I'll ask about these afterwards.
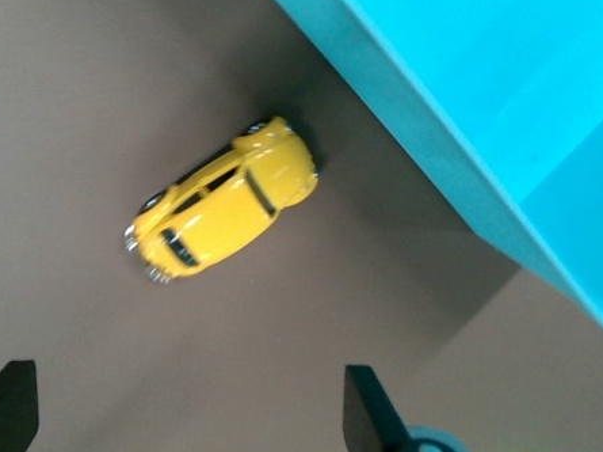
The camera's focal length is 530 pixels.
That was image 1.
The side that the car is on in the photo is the left.
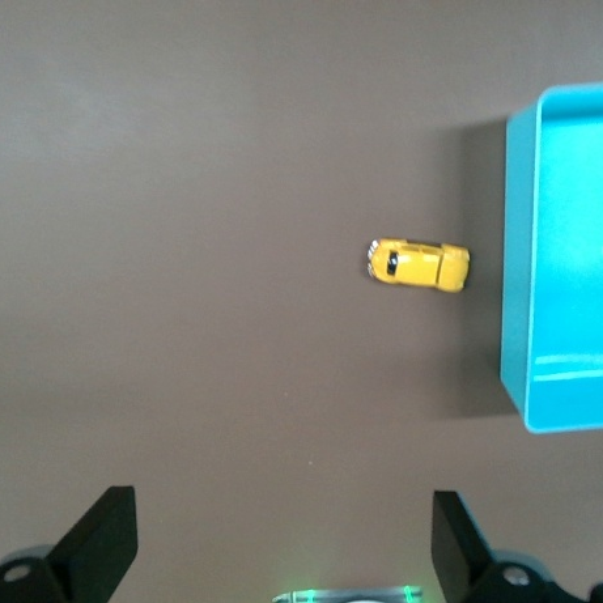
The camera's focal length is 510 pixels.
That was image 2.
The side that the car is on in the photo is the right.
